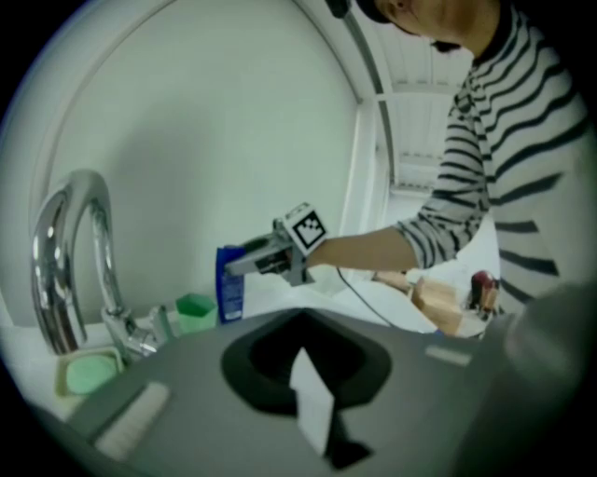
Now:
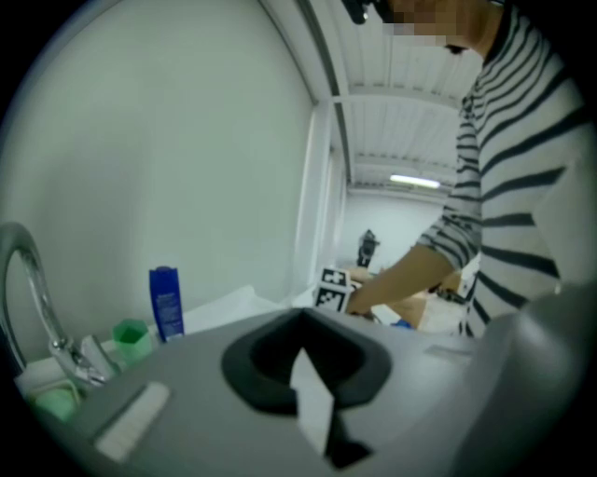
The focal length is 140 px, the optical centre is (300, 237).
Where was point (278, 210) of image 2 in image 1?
[325, 207]
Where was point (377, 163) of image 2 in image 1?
[422, 164]
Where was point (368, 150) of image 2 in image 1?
[413, 150]
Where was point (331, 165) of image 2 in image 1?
[376, 164]
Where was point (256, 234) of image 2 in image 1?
hidden
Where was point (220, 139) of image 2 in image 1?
[278, 136]
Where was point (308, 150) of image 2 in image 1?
[354, 149]
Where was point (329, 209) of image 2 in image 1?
[372, 209]
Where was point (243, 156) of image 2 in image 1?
[298, 153]
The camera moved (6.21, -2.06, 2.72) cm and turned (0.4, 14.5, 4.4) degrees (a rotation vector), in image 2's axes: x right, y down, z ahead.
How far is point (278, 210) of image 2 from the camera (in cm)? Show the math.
Same point in image 1: (325, 207)
Lens distortion: small
Corrected for the turn = (325, 207) rotated by (-0.4, -14.5, -4.4) degrees = (287, 208)
Shift in x = 287 - 278 = 9 px, too small to triangulate
Estimated depth: about 91.6 cm
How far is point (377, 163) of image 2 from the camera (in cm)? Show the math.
Same point in image 1: (422, 164)
Lens distortion: too large to triangulate
Estimated depth: about 244.8 cm
